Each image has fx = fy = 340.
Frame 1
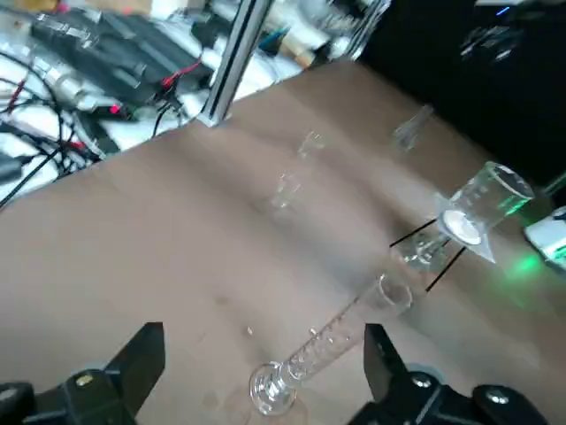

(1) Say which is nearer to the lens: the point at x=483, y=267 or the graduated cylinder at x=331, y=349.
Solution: The graduated cylinder at x=331, y=349.
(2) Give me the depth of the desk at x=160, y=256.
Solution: 0.469 m.
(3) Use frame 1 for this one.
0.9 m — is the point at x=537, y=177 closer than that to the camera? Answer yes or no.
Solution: No.
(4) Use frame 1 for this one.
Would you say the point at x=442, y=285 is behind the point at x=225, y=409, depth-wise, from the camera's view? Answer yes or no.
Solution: Yes.
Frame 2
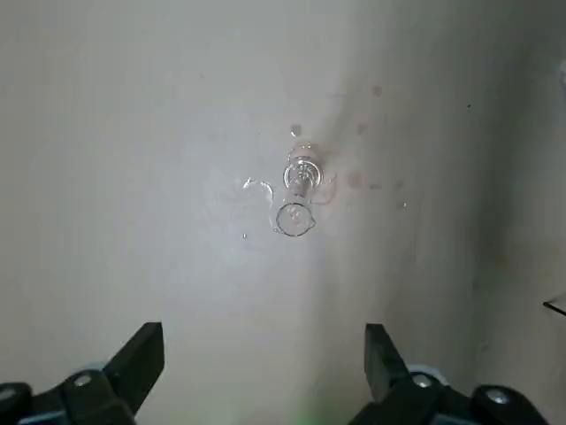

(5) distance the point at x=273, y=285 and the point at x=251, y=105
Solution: 0.289 m.
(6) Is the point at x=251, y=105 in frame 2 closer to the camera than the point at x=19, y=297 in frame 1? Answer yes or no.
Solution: No.
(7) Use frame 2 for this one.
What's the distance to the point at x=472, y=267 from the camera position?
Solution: 0.539 m.
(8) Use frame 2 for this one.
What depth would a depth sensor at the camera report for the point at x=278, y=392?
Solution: 0.630 m.
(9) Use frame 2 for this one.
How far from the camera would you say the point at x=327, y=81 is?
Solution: 0.484 m.
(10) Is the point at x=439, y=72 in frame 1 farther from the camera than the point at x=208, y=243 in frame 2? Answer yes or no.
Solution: Yes.
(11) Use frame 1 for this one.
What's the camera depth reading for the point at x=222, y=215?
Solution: 0.573 m.
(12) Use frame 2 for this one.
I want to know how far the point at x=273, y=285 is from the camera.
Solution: 0.574 m.
